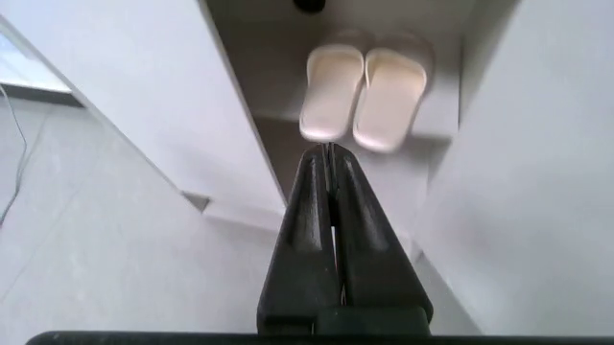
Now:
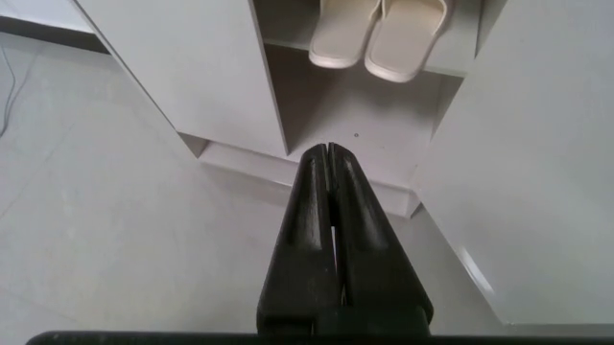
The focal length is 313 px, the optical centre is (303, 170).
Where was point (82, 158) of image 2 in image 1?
[89, 218]
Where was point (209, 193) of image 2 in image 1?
[213, 248]
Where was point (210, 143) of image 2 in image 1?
[211, 199]
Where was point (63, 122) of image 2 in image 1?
[71, 182]
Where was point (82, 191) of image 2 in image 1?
[90, 252]
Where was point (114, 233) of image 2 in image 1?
[121, 295]
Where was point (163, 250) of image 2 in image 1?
[170, 310]
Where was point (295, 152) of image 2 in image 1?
hidden
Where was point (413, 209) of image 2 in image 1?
[416, 256]
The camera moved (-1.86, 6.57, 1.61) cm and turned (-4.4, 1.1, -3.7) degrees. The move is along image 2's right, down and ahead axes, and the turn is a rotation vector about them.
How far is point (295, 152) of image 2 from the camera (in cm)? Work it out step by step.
Same point in image 1: hidden, so can't triangulate
Depth by eye ≈ 69.5 cm
